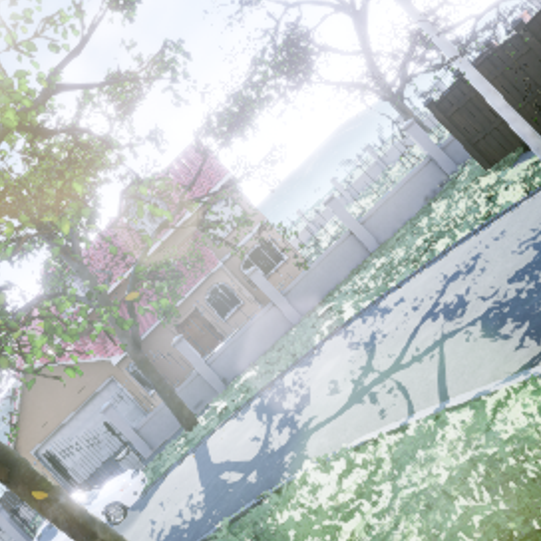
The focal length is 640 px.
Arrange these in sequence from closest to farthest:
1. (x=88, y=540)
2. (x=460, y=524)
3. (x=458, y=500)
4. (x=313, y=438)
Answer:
1. (x=460, y=524)
2. (x=458, y=500)
3. (x=88, y=540)
4. (x=313, y=438)

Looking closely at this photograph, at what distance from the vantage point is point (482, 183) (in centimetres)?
1801

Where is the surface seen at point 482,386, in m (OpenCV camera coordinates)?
(2.63, 1.47, 8.27)

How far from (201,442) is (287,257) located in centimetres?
1564

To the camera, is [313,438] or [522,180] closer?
[313,438]

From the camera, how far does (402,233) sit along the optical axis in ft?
68.6

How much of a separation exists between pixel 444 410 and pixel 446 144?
1593 cm

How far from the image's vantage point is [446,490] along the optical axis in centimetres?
668

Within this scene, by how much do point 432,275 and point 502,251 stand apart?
2.48m

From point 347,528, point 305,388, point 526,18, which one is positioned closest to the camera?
point 347,528

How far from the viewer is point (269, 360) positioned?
1988 centimetres

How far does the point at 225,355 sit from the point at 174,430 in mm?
3422

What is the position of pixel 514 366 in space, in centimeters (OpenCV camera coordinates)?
(294, 119, 807)

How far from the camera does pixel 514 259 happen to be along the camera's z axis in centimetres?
1124

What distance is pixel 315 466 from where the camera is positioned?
33.0 ft

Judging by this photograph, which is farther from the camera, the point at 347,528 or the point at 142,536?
the point at 142,536

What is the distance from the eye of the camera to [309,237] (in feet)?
161

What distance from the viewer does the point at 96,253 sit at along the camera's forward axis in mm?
35954

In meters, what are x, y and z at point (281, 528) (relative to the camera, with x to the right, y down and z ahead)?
(0.12, 3.61, 8.91)

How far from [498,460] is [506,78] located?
13.0 m

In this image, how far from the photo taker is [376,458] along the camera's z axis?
873 cm

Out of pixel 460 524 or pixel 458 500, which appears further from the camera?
pixel 458 500

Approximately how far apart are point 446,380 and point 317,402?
4269 mm
